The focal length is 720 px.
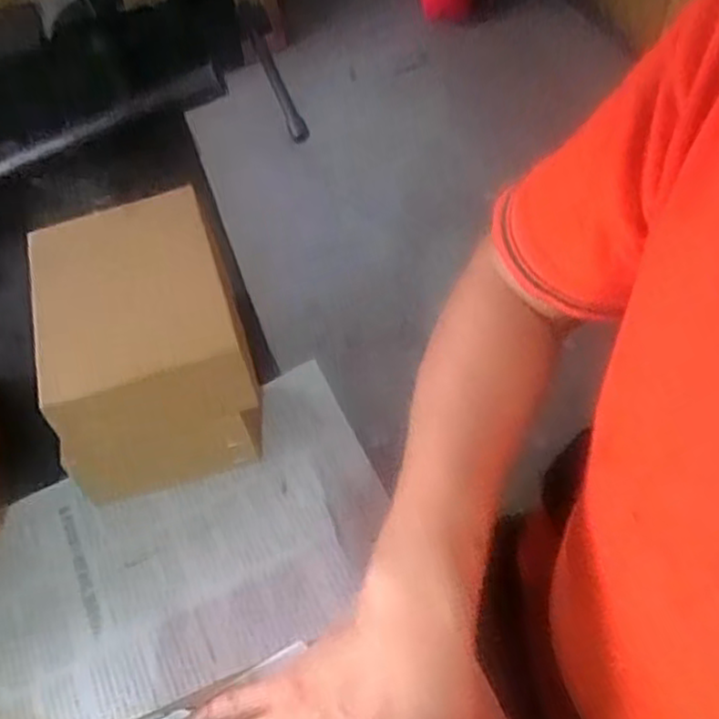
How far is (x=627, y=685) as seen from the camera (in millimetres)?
335

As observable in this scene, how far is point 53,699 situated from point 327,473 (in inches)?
8.25

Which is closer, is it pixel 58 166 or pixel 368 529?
pixel 368 529

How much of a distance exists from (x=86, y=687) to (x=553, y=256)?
1.158ft

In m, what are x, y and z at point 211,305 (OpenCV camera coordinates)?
(-0.094, -0.034, 0.458)

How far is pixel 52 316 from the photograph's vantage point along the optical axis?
43.6cm

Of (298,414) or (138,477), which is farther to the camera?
(298,414)

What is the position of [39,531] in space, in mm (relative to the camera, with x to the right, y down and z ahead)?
(-213, 115, 476)

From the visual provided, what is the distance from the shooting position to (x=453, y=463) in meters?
0.36

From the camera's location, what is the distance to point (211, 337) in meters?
0.43

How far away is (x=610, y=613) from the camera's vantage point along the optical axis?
1.121 feet

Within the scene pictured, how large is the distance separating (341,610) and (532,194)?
0.26 metres

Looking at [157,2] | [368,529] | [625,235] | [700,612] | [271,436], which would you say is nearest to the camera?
[700,612]

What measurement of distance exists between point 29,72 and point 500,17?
1.94 m

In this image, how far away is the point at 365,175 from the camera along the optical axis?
1855 mm

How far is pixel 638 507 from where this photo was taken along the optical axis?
0.994 ft

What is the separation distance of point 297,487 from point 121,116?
36.1cm

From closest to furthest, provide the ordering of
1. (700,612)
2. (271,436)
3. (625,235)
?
(700,612) < (625,235) < (271,436)

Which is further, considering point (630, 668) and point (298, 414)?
point (298, 414)

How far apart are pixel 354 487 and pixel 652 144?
275mm

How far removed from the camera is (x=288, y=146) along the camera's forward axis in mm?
1607

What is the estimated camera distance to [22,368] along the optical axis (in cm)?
57.5

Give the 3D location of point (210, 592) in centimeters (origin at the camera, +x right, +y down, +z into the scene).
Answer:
(-9.1, 14.3, 43.7)
